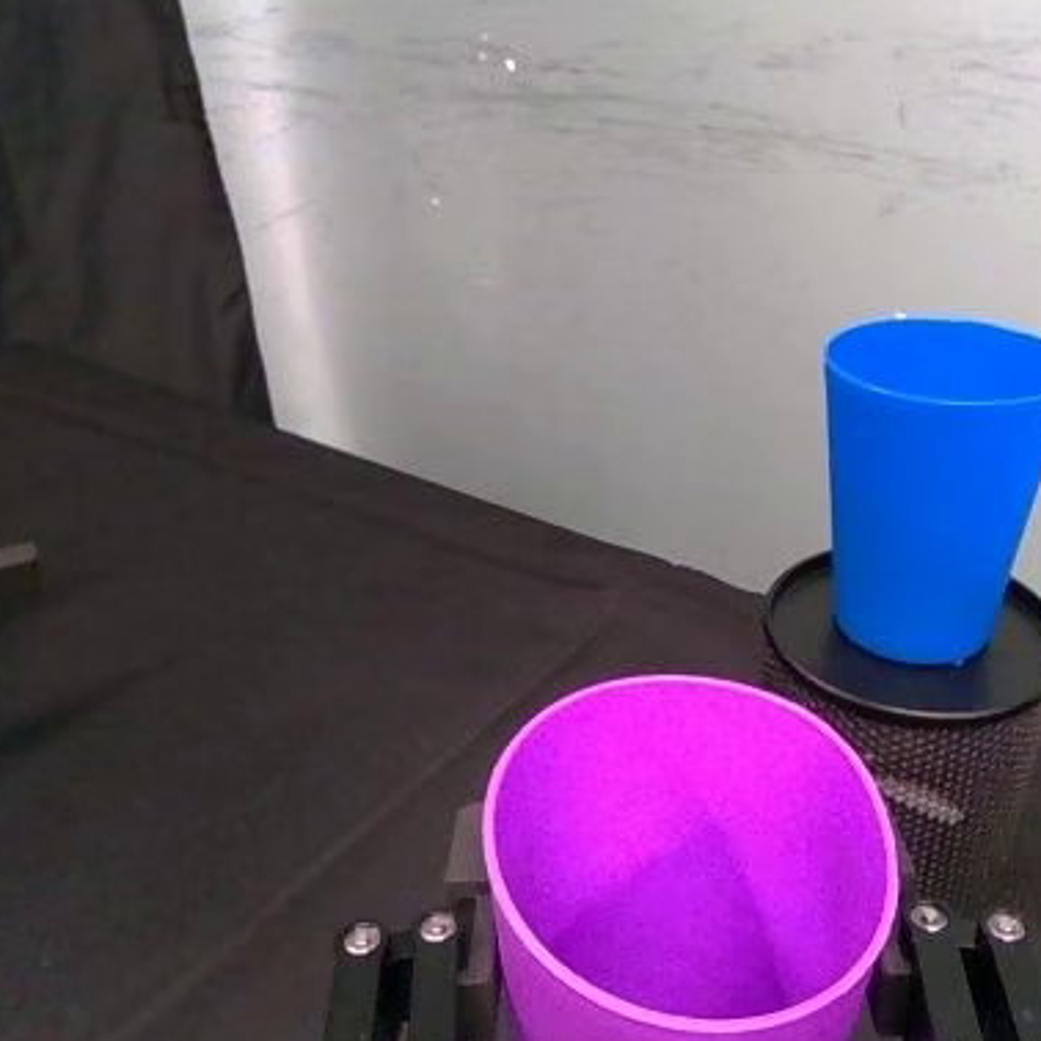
Guess the length of the blue cup located at x=943, y=406. Answer in inches. Answer: 3.7 inches
What's the straight distance from the blue cup located at x=943, y=406 over to the purple cup located at x=687, y=838? Answer in inches. Answer: 5.2 inches
Which of these is closer to the viewer: the blue cup located at x=943, y=406 or the purple cup located at x=687, y=838? Answer: the purple cup
I'm curious how wide the blue cup located at x=943, y=406 is. Answer in inches. Answer: 2.0 inches
